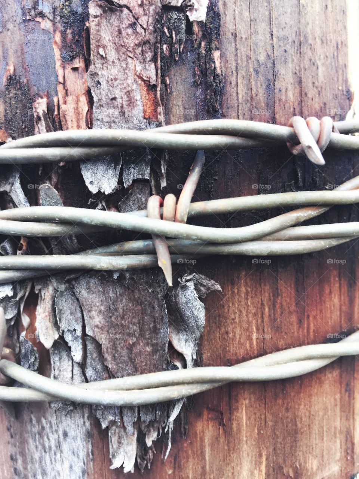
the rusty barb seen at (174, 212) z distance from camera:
6.6 centimeters
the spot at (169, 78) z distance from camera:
7.3 centimeters
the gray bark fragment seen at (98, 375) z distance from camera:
7.2 centimeters
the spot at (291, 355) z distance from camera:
7.6 centimeters
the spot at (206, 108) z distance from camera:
7.4 centimeters
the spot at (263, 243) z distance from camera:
7.1 centimeters
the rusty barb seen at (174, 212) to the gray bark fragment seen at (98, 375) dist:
3.4 centimeters
